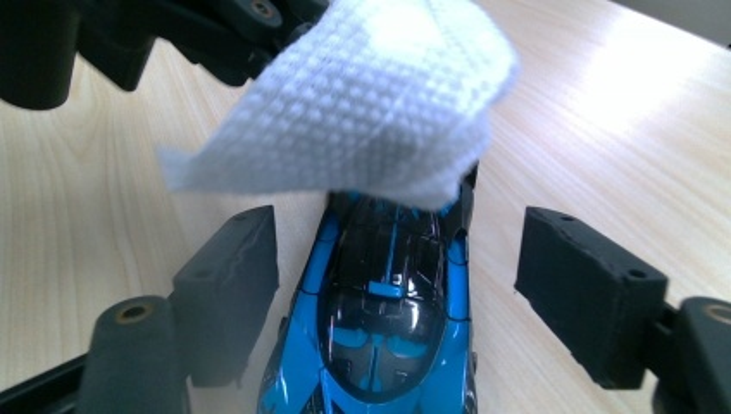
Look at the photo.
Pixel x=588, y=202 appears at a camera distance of 0.206m.
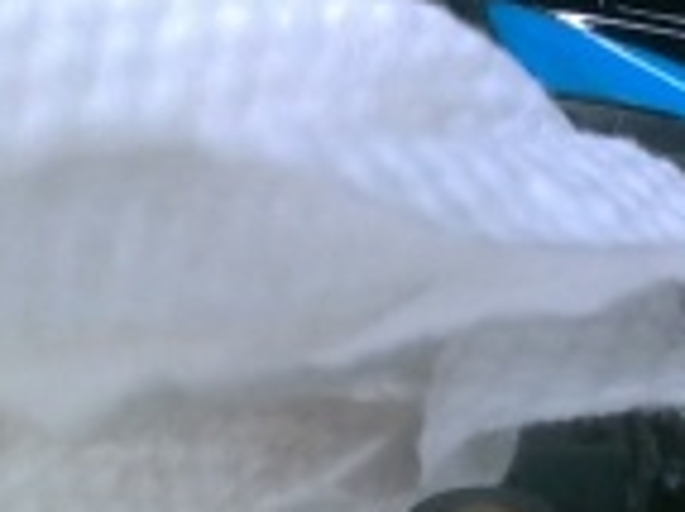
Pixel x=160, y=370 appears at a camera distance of 0.094m.
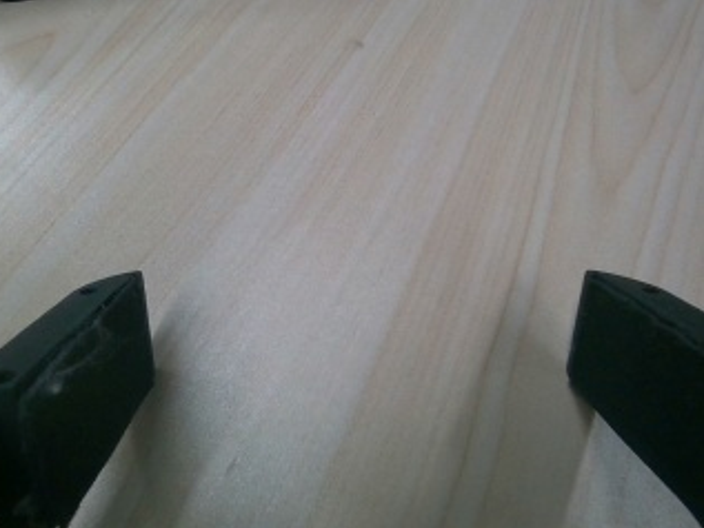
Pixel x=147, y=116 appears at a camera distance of 0.129m.
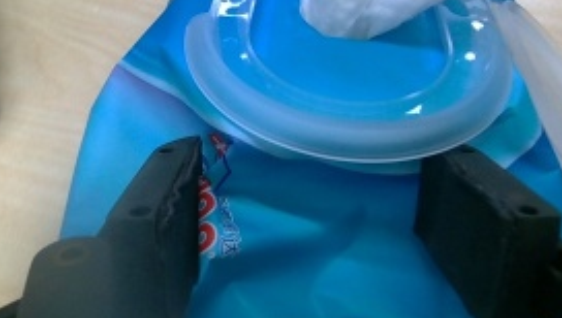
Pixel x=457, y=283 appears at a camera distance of 0.084m.
